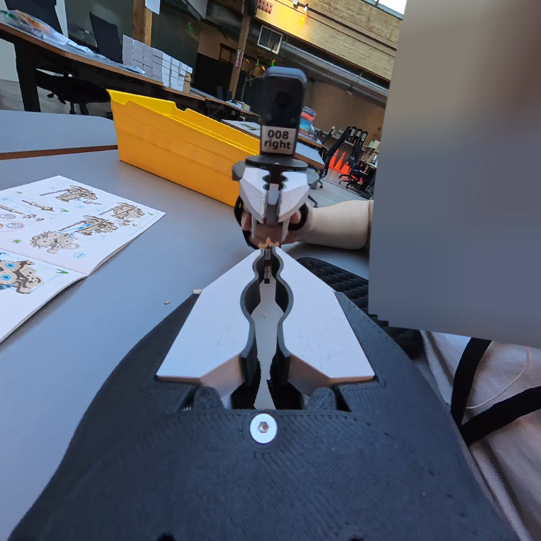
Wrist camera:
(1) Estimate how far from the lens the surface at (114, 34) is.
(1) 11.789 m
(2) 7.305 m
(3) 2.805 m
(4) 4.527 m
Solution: 3
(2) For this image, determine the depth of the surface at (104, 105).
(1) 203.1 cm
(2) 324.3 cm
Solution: 2
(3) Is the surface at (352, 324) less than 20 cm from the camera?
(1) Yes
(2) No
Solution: 1
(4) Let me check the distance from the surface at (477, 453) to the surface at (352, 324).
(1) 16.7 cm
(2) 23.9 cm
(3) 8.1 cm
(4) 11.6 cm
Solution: 2
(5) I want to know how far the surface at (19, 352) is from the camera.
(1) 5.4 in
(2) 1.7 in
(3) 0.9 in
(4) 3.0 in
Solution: 1
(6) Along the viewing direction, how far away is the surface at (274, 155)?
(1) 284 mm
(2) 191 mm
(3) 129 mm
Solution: 1
